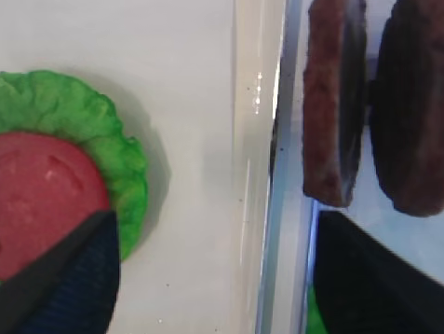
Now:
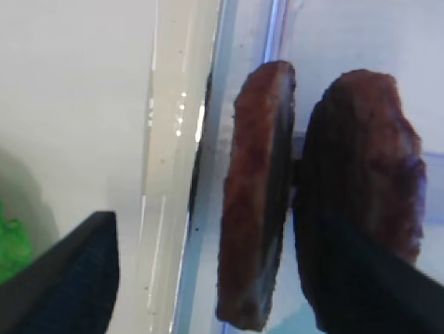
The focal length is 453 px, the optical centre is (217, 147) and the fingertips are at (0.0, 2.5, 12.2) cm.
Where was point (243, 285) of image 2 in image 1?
[324, 157]
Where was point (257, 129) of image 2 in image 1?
[329, 25]
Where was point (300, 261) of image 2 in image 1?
[377, 166]
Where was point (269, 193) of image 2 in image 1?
[343, 77]
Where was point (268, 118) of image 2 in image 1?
[339, 14]
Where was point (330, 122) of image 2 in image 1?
[399, 32]
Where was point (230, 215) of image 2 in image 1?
[310, 99]
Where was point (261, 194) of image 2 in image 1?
[336, 77]
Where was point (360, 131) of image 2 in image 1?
[423, 24]
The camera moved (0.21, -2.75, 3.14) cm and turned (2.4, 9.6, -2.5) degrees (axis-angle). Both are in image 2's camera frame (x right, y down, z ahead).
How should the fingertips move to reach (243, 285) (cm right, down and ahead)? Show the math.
Match in image 1: (324, 157)
Lens distortion: small
Without the rotation = (324, 157) rotated by (-2.4, -9.6, 2.5) degrees = (245, 178)
Disparity in y = 178 - 285 = -107 px
Pixels from centre = 178 - 147 = 31 px
Depth = (focal length * move down - pixels from centre * move ahead) / disparity = (453 * (-2.75) - 31 * 3.14) / (-107) = (-1245.75 - 97.34) / (-107) = -1343.09 / (-107) = 12.6 cm
Right of the camera = (x - centre x) * depth / focal length = (243 - 217) * 12.6 / 453 = 0.7 cm
Down from the camera = (y - centre y) * depth / focal length = (285 - 147) * 12.6 / 453 = 3.8 cm
Offset = (right, down, depth) - fingertips = (0.7, 3.8, 12.6) - (0.0, 2.5, 12.2) = (0.7, 1.3, 0.4) cm
Between the fingers? maybe
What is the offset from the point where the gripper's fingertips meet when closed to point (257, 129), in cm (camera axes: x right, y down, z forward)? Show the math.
Match in image 1: (329, 25)
Lens distortion: small
Without the rotation = (329, 25) rotated by (-2.4, -9.6, 2.5) degrees = (255, 51)
Disparity in y = 51 - 129 = -78 px
Pixels from centre = 51 - 147 = -96 px
Depth = (focal length * move down - pixels from centre * move ahead) / disparity = (453 * (-2.75) - (-96) * 3.14) / (-78) = (-1245.75 - (-301.44)) / (-78) = -944.31 / (-78) = 12.1 cm
Right of the camera = (x - centre x) * depth / focal length = (257 - 217) * 12.1 / 453 = 1.1 cm
Down from the camera = (y - centre y) * depth / focal length = (129 - 147) * 12.1 / 453 = -0.5 cm
Offset = (right, down, depth) - fingertips = (1.1, -0.5, 12.1) - (0.0, 2.5, 12.2) = (1.1, -3.0, -0.1) cm
Between the fingers? no
